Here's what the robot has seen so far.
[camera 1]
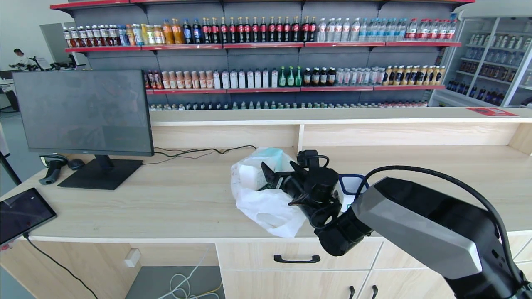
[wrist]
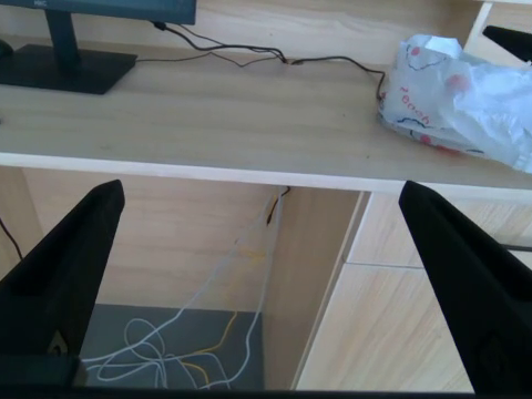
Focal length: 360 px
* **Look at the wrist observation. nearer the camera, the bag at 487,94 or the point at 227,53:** The bag at 487,94.
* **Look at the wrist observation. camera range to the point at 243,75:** 71.6 centimetres.
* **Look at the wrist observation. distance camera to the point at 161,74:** 67.3 centimetres.
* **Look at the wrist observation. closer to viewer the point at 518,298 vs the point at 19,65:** The point at 518,298.
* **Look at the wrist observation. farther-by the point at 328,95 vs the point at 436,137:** 16.6 centimetres.
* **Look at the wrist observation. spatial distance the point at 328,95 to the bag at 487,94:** 29.4 centimetres.
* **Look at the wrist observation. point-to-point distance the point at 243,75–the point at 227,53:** 13.1 centimetres.
